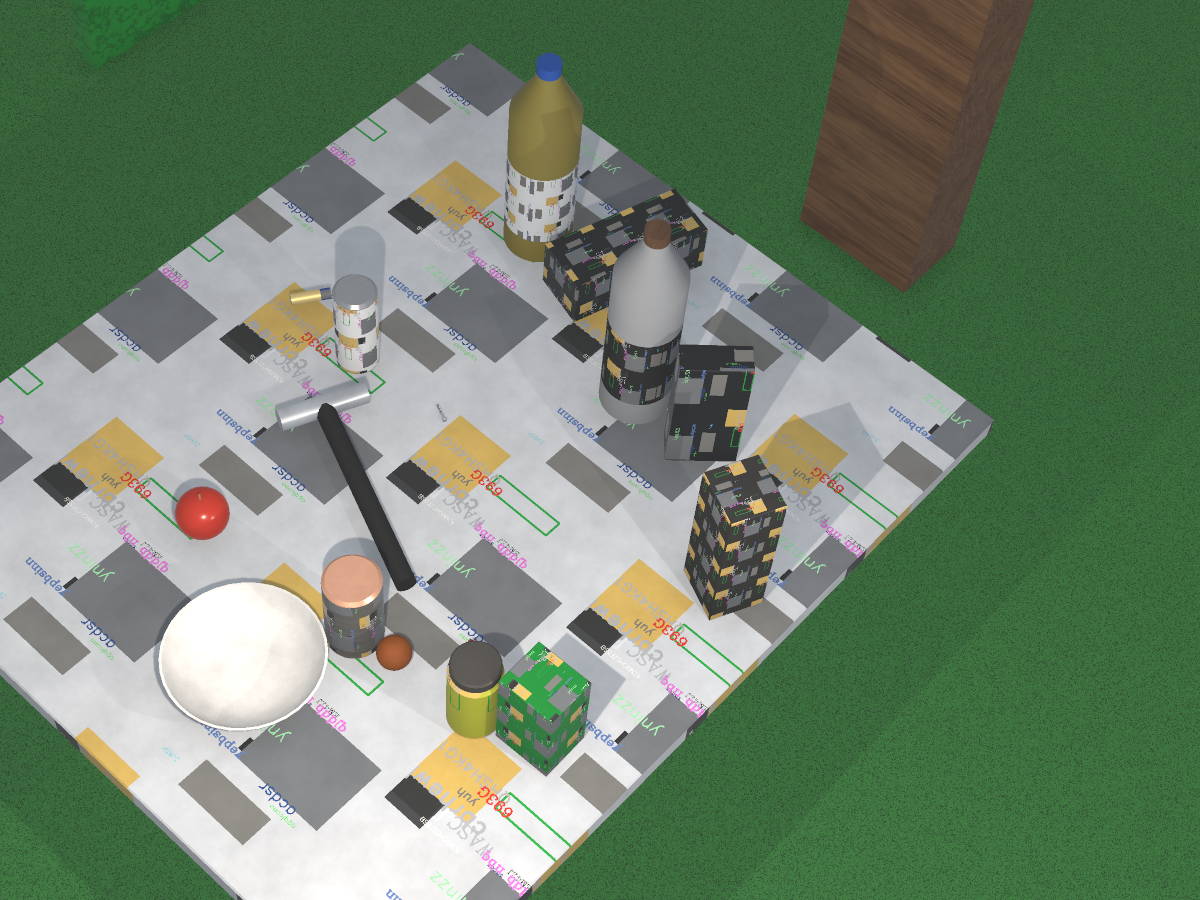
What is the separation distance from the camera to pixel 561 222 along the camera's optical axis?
2.590 metres

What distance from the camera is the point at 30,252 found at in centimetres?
375.8

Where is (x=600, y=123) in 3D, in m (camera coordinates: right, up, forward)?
(0.001, 0.630, 4.027)

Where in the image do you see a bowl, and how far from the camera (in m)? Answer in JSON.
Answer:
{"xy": [243, 656], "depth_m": 2.297}

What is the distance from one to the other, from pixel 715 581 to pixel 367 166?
783mm

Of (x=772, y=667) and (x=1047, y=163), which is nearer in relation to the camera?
(x=772, y=667)

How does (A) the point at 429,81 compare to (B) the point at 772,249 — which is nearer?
(A) the point at 429,81

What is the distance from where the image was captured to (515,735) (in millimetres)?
2228

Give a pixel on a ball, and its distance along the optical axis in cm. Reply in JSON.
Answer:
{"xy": [394, 652], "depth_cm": 227.5}

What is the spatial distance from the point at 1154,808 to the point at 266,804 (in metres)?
1.652

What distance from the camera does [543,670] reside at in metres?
2.171

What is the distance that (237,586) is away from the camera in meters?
2.301

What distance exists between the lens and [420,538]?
2.401m

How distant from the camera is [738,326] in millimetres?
2605

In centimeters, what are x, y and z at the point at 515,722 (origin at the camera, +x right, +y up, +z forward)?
(-8.9, -28.8, 220.4)

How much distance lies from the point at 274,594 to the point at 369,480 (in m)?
0.204

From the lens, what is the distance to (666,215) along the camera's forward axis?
8.540ft

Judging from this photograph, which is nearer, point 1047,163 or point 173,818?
point 173,818

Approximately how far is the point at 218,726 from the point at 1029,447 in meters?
1.890
